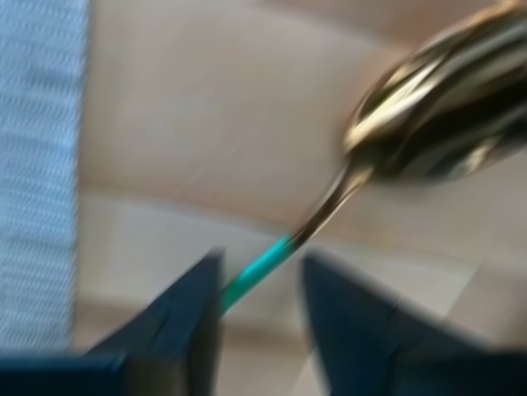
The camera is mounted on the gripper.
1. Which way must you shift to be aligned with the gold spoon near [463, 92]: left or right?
right
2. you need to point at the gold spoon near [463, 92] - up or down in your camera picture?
up
